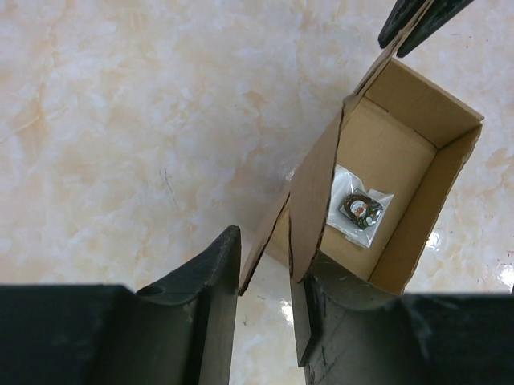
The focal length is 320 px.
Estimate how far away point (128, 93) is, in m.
0.298
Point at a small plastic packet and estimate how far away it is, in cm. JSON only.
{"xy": [356, 210], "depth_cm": 25.6}
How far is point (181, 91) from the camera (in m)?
0.300
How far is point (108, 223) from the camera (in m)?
0.268
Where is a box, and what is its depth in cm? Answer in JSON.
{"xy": [402, 134], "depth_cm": 28.7}
